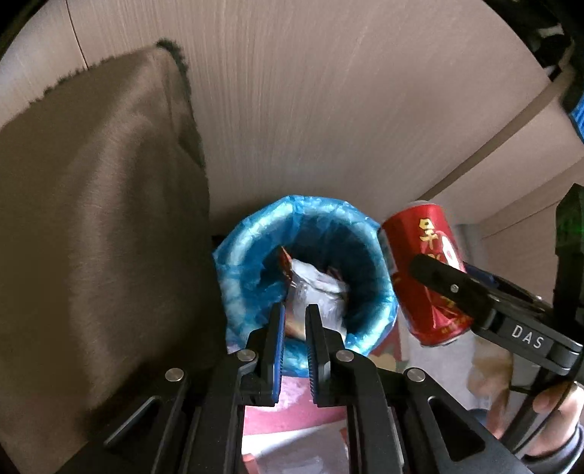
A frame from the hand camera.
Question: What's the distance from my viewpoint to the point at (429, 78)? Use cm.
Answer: approximately 13.4 cm

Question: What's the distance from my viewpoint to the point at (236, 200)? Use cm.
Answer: approximately 31.9 cm

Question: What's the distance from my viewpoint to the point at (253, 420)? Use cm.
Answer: approximately 42.4 cm

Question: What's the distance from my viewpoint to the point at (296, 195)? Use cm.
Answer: approximately 32.8 cm

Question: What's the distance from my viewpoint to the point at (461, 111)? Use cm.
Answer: approximately 16.1 cm

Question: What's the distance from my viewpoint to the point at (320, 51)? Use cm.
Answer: approximately 12.2 cm

